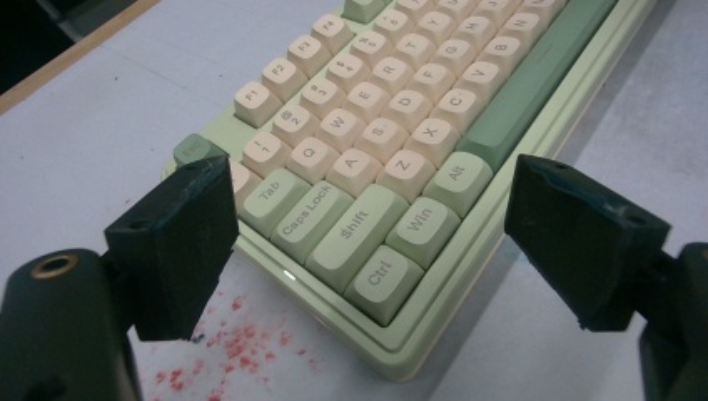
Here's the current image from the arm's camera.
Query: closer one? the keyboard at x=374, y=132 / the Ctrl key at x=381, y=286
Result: the Ctrl key
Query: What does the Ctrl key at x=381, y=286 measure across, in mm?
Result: about 17 mm
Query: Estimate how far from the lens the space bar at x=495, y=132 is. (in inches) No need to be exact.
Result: about 5 in
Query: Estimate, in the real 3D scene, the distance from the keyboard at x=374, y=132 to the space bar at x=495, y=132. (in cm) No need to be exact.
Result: about 5 cm
